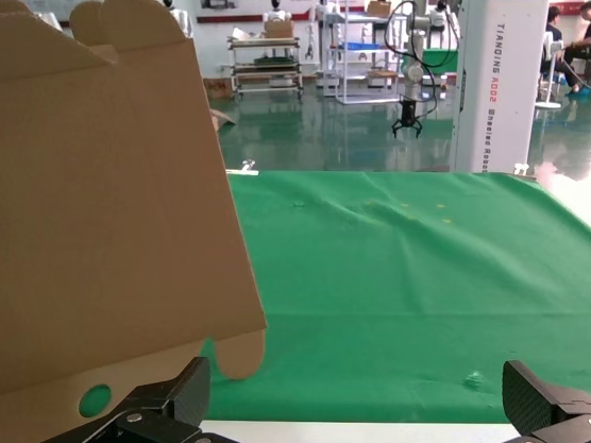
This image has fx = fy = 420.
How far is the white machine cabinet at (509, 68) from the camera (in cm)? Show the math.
Real span ≈ 34.9 cm
Edges: (458, 62), (539, 72)
Span in pixels = √((539 − 458)² + (72 − 62)²) = 82 px
Depth = focal length × real span ÷ span in pixels = 420 × 34.9 ÷ 82 = 178.8 cm
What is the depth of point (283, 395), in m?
0.336
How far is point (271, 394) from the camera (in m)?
0.337
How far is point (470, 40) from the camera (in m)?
1.790
